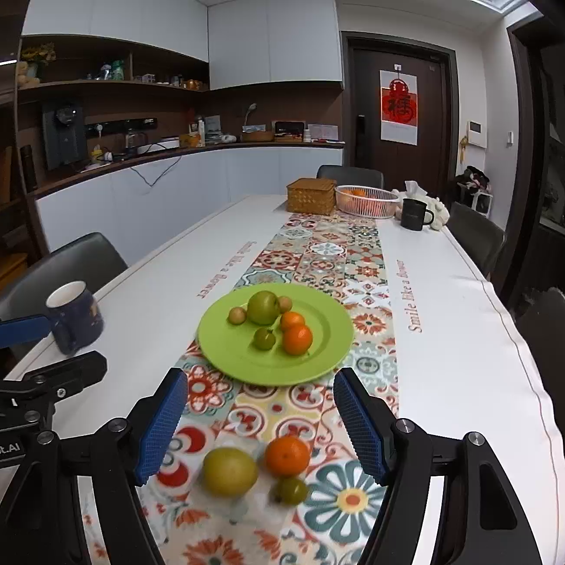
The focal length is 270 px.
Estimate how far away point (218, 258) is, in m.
0.62
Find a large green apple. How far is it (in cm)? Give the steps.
Location: (263, 307)
Edge pixels: (247, 308), (279, 308)
Span in the image = 279 - 247 = 32 px
Actual span: about 4.7 cm
Distance from the camera = focal length * actual span / span in the image = 270 * 4.7 / 32 = 39.7 cm
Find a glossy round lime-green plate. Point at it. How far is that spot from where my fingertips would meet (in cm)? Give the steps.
Where the fingertips would meet: pixel (263, 373), depth: about 12.9 cm
Glossy round lime-green plate: pixel (230, 360), depth: about 32.8 cm
Ahead = object depth - fingertip depth = 32.8 - 12.9 = 19.9 cm
Right of the fingertips: about -3.8 cm
Down from the fingertips: about 4.0 cm
Distance = sqrt(ahead^2 + right^2 + down^2) = sqrt(19.9^2 + (-3.8)^2 + 4.0^2) = 20.7 cm
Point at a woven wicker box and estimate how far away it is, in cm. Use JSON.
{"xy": [310, 196], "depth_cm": 87.2}
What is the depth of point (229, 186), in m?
2.01
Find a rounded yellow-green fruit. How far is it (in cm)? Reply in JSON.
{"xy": [230, 471], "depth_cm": 18.2}
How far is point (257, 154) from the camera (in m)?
1.83
